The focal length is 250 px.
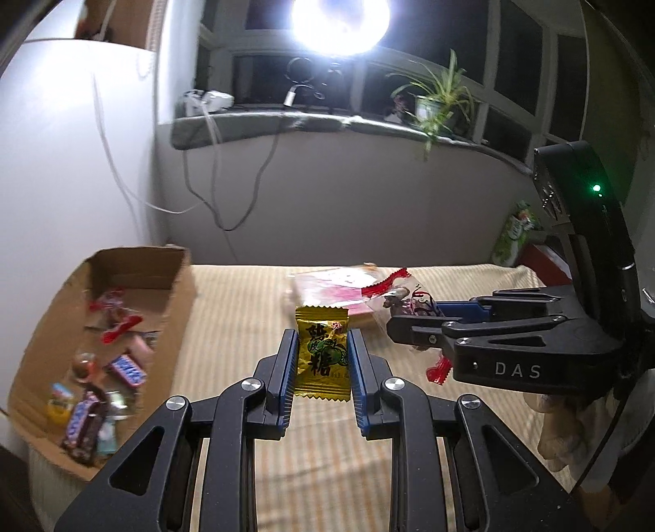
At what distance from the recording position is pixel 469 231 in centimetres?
79.1

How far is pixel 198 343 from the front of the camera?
23.4cm

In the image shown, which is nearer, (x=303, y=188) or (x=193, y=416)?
(x=193, y=416)

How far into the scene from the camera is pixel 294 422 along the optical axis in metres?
0.186

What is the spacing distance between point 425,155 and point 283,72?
3.273 feet

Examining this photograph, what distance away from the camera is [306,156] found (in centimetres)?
56.1

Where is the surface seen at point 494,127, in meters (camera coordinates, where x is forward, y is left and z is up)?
(1.218, -1.183, 0.996)

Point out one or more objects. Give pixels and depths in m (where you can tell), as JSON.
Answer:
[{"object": "cardboard box", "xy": [123, 327], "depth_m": 0.201}, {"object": "potted plant", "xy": [437, 102], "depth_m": 0.519}, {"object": "bright lamp", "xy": [339, 16]}, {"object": "yellow candy", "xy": [322, 352], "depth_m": 0.113}, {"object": "striped tablecloth", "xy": [229, 327], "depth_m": 0.258}]

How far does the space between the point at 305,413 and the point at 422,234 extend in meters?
0.706

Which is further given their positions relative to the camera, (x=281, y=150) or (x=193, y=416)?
(x=281, y=150)

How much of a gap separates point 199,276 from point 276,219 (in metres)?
0.371

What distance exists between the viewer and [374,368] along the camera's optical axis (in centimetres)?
9.0

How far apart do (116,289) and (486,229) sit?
1075 mm

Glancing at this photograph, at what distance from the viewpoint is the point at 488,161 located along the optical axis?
0.629m

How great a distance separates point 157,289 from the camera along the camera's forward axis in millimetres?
279

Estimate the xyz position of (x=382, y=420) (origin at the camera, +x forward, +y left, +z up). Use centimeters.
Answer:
(6.7, -1.9, -4.6)

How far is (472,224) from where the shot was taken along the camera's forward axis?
0.776 m

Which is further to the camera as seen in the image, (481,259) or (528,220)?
(481,259)
